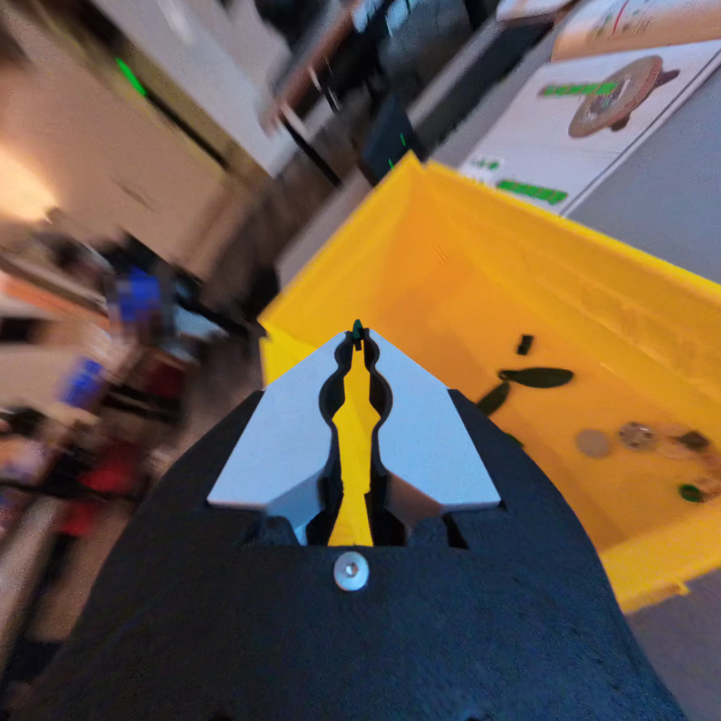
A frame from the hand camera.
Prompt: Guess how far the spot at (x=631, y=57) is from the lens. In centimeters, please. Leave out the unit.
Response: 26.6

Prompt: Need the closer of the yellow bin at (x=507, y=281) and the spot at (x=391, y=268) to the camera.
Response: yellow bin at (x=507, y=281)

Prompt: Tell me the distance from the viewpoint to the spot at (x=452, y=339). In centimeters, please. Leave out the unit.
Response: 27.0

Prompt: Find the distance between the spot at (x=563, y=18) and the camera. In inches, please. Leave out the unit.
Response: 14.4

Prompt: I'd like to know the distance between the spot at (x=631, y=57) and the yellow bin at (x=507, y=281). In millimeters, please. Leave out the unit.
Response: 242

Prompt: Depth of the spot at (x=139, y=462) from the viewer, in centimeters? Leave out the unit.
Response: 285.1

